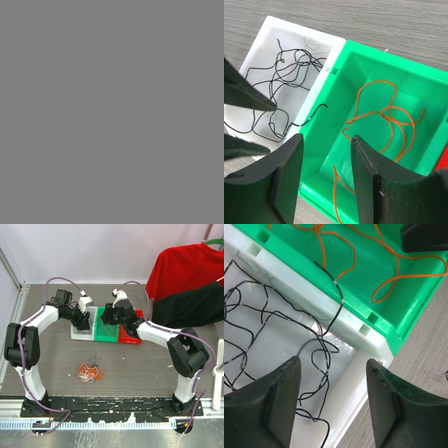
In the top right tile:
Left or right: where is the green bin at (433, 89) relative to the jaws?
right
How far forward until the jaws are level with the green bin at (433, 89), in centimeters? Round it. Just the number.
6
